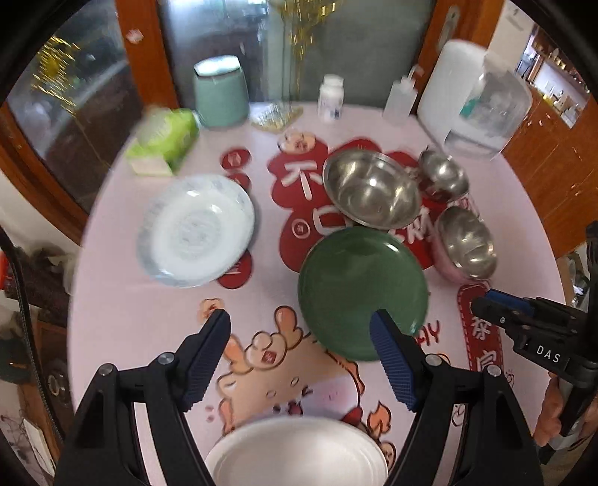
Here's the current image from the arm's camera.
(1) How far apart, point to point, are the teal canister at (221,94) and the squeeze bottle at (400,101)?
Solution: 38.5 centimeters.
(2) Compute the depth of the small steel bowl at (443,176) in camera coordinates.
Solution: 35.1 centimeters.
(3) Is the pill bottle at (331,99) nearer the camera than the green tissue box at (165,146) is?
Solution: No.
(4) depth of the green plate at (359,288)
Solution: 28.7 centimeters.
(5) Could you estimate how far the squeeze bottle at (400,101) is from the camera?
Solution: 40.0 centimeters.
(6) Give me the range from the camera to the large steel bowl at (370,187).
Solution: 34.9 centimeters.
